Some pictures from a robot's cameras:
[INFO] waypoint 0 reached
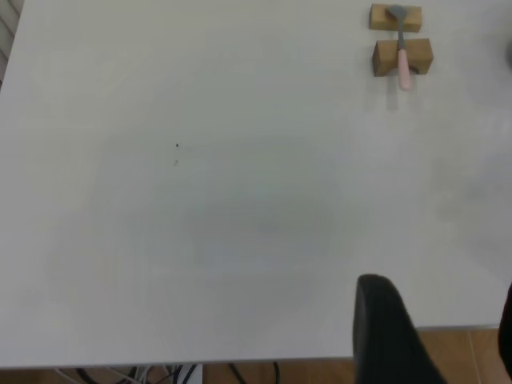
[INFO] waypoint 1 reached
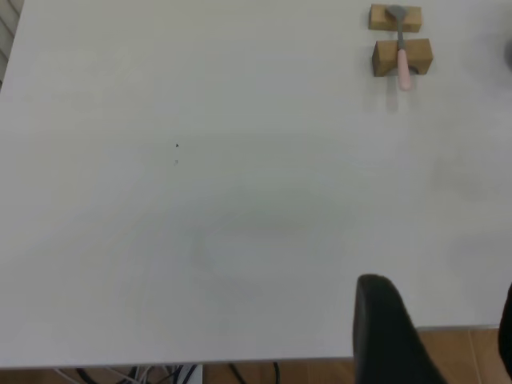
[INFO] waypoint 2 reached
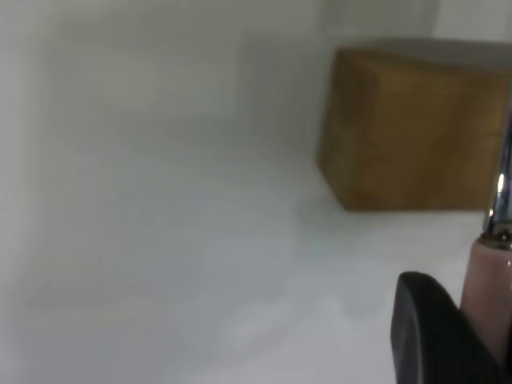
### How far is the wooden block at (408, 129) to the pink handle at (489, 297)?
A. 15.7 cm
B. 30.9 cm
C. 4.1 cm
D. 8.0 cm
C

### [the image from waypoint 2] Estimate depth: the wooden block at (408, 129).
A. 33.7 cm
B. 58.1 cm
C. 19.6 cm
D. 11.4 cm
D

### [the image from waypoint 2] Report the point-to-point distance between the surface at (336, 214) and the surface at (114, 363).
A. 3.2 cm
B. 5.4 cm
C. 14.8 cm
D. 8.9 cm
D

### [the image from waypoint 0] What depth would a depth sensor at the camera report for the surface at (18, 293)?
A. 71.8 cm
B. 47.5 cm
B

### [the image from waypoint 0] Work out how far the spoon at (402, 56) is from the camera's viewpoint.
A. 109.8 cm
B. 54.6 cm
B

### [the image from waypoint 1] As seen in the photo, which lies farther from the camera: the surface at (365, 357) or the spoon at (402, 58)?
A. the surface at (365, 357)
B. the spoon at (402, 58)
B

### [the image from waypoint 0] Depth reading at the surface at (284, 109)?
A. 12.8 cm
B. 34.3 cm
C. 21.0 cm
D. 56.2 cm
D

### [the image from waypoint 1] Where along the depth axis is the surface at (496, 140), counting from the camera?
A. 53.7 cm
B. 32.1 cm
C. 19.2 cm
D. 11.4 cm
A

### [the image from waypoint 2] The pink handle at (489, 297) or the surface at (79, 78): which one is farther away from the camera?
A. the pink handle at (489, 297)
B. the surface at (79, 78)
B

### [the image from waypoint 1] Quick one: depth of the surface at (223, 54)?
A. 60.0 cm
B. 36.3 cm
A

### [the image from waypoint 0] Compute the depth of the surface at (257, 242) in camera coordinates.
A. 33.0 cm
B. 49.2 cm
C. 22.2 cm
B

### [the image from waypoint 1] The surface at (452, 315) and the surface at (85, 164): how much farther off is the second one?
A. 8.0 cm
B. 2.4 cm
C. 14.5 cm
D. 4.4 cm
A

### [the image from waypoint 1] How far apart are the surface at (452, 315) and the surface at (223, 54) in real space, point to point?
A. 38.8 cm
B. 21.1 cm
A

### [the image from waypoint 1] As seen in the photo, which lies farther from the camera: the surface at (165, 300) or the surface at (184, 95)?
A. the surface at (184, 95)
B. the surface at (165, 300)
A

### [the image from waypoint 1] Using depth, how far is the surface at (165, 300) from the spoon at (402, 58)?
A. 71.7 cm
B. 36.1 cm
B

